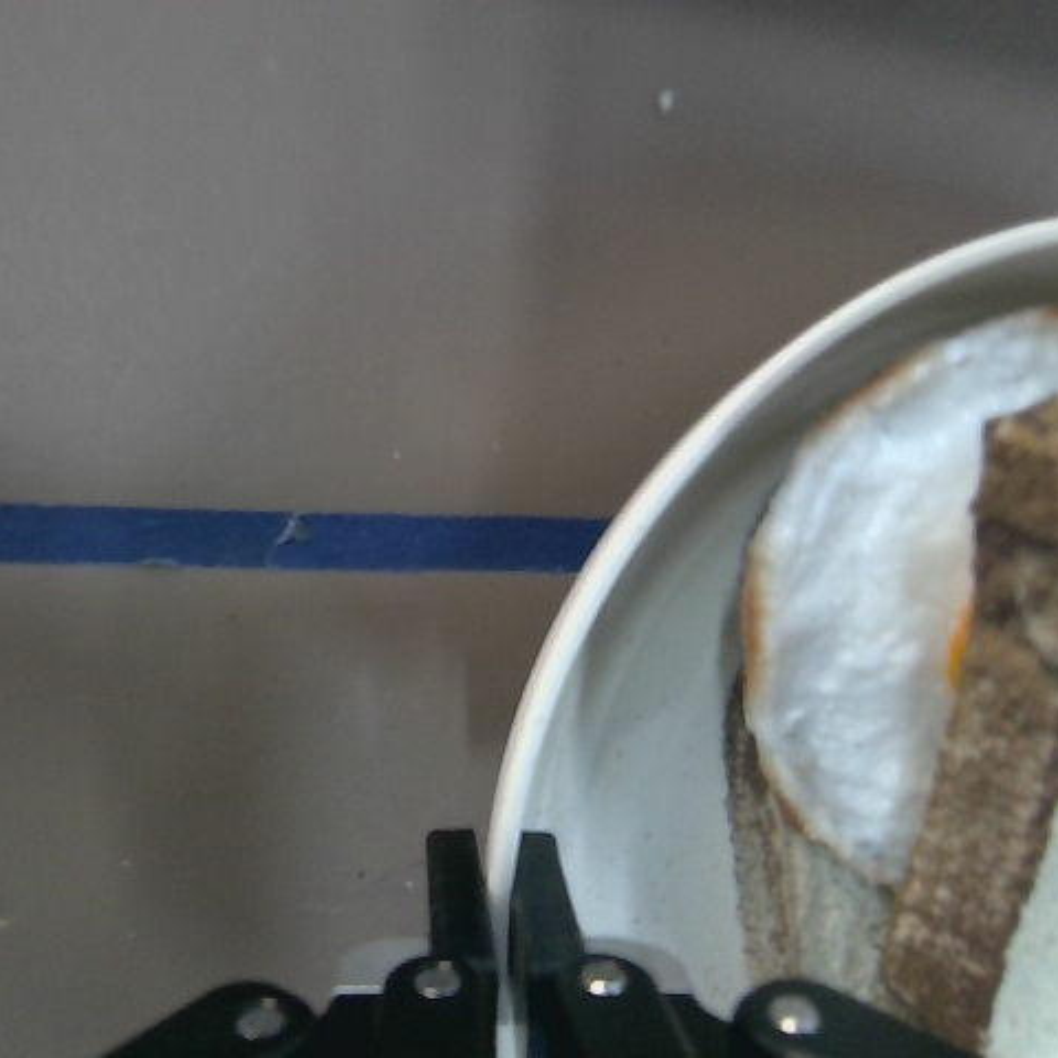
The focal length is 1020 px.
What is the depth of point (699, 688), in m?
0.20
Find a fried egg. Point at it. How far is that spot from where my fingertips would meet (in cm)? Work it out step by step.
Where the fingertips would meet: pixel (486, 898), depth ≈ 16.0 cm
Fried egg: pixel (858, 578), depth ≈ 18.1 cm
Ahead = object depth - fingertip depth = 18.1 - 16.0 = 2.1 cm
Right of the fingertips ≈ 6.8 cm
Down from the fingertips ≈ -4.9 cm
Total distance = √(ahead² + right² + down²) = √(2.1² + 6.8² + (-4.9)²) = 8.6 cm
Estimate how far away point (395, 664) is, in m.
0.22
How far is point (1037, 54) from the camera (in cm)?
20.2
